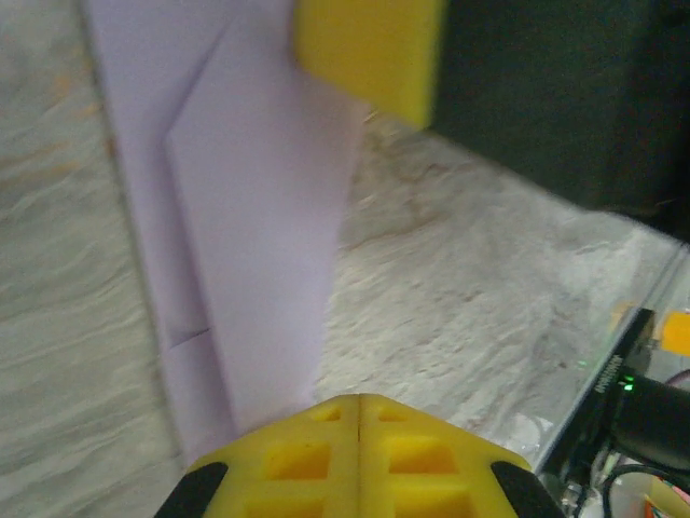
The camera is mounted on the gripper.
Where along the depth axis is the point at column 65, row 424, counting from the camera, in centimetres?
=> around 7.7 cm
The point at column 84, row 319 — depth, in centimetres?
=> around 7.7 cm
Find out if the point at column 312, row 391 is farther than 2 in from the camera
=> yes
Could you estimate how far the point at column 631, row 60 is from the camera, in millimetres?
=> around 64 mm
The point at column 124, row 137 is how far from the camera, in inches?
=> around 3.0 in
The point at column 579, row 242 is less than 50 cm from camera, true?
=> yes
